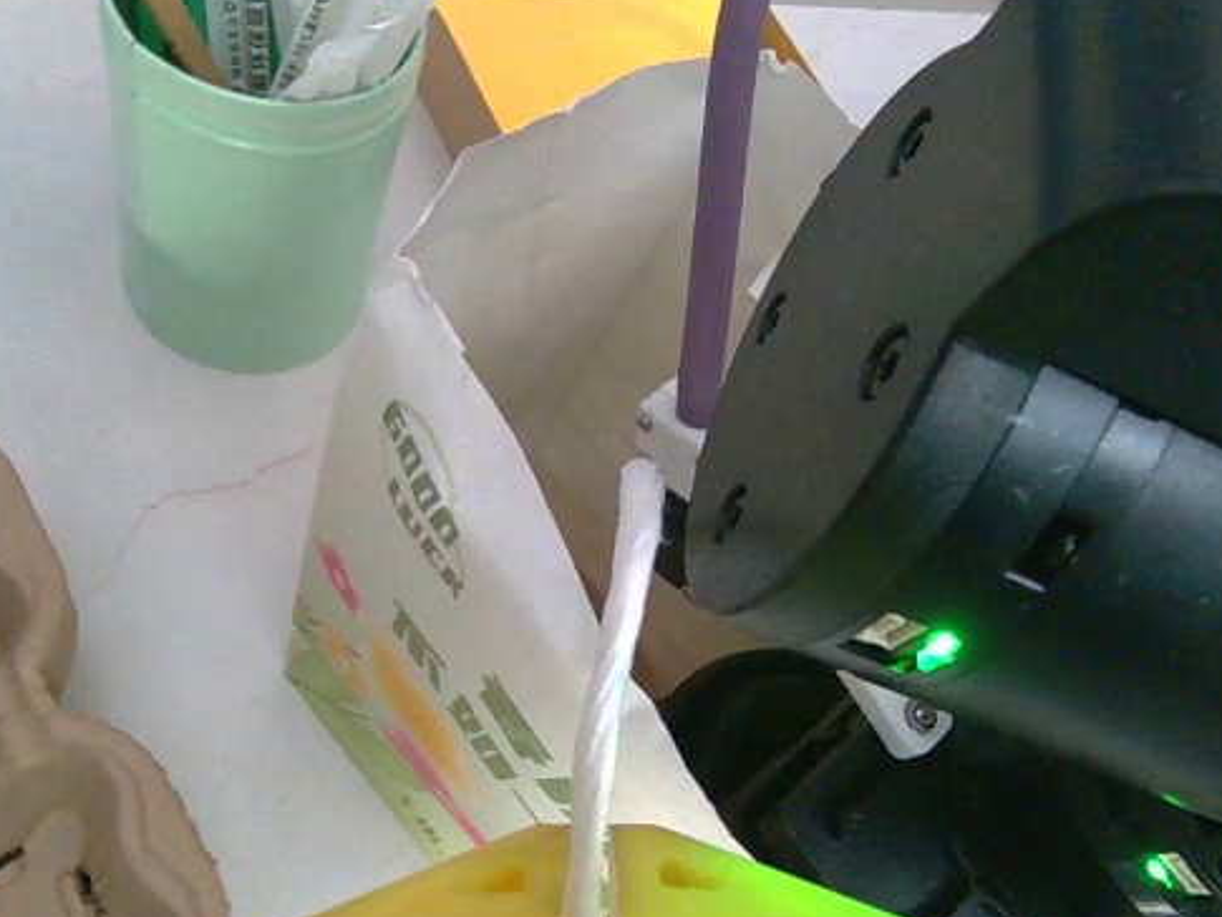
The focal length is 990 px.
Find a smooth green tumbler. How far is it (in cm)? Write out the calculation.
Position in the image: (253, 195)
Endpoints: (116, 148), (381, 210)
Apparent span = sqrt((381 - 116)^2 + (210 - 148)^2) = 272 px
Real span ≈ 9.4 cm
Depth = focal length * real span / apparent span = 990 * 9.4 / 272 = 34.2 cm
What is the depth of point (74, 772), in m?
0.287
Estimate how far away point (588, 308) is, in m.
0.276
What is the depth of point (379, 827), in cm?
37.2
